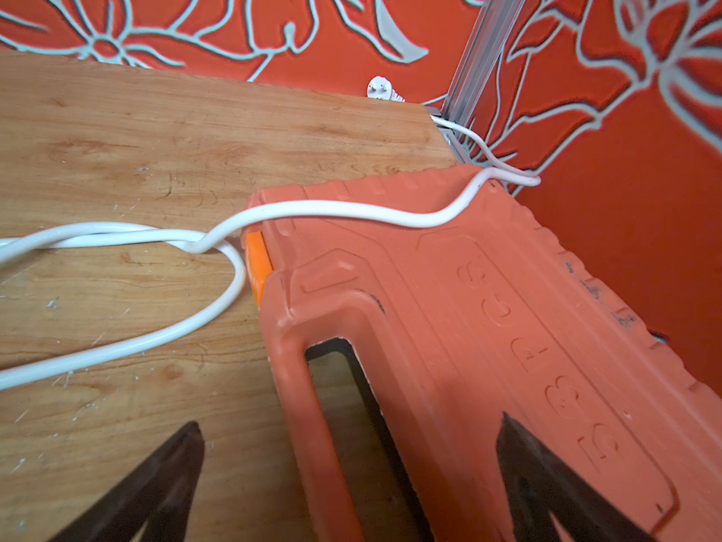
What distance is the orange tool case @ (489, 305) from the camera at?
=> It's about 157 millimeters away.
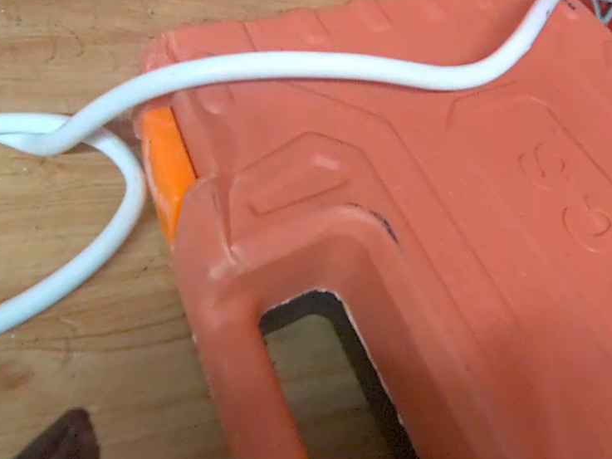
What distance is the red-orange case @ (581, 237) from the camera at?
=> It's about 160 millimeters away.
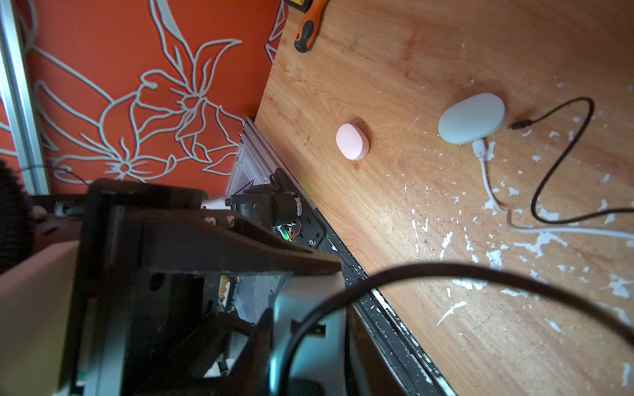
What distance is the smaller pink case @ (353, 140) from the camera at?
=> It's about 348 millimeters away.
